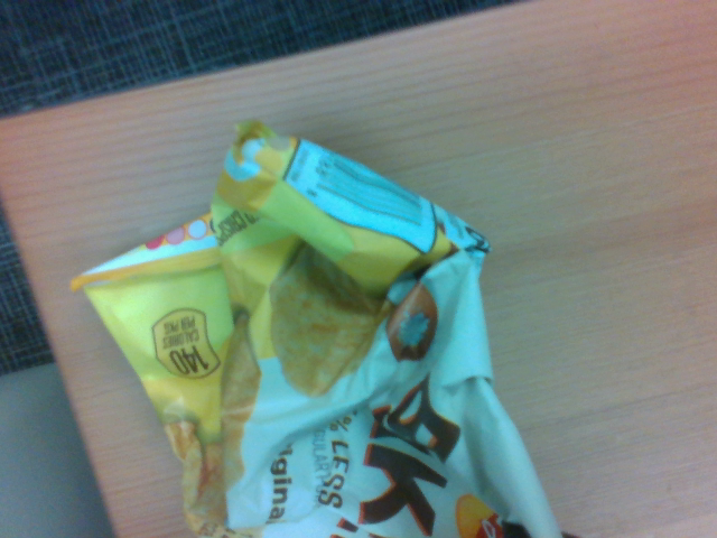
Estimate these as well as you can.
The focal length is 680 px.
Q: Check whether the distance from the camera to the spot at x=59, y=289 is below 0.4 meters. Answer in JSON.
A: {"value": true}
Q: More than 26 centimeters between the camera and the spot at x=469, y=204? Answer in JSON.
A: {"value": false}
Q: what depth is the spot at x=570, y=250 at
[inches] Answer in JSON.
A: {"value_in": 7.9}
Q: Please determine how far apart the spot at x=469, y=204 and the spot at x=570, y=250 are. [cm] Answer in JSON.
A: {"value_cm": 3.3}
